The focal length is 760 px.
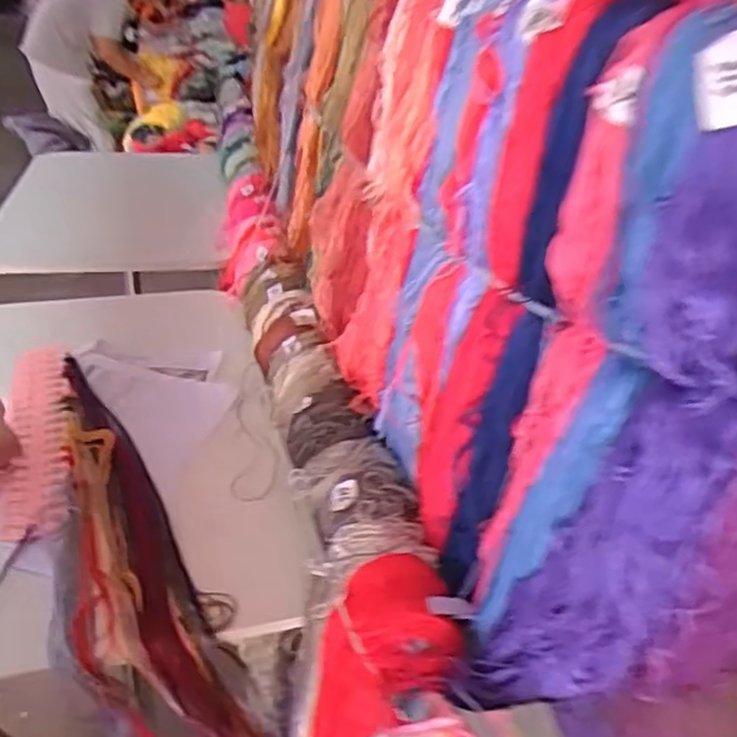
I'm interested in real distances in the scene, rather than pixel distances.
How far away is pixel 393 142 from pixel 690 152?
0.30 metres

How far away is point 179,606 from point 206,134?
2.26 m

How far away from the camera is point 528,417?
0.39 m

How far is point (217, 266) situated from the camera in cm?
109.4

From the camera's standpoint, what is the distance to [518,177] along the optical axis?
387mm

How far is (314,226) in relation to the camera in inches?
29.33

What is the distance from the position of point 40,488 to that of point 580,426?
481 millimetres

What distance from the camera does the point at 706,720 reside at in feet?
1.30

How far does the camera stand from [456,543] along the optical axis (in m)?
0.47

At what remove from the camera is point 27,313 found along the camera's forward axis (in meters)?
0.96

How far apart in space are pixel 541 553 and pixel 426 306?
0.18 meters

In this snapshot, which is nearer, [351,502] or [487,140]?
[487,140]

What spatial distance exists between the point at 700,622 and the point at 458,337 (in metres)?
0.20

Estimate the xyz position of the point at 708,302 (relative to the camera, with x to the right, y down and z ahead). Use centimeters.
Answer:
(13.2, -2.5, 29.5)

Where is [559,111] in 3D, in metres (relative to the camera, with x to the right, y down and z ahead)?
(0.087, -0.117, 0.346)

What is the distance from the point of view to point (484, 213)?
16.80 inches

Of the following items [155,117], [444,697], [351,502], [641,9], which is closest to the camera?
[641,9]

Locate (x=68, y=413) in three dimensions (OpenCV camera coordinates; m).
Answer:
(-0.289, 0.044, 0.729)

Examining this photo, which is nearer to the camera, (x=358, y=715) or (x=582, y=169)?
(x=582, y=169)

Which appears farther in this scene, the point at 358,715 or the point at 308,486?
the point at 308,486

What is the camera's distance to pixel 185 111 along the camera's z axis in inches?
107.11

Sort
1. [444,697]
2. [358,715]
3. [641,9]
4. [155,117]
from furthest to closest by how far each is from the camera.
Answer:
[155,117], [358,715], [444,697], [641,9]

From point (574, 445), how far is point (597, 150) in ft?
0.46
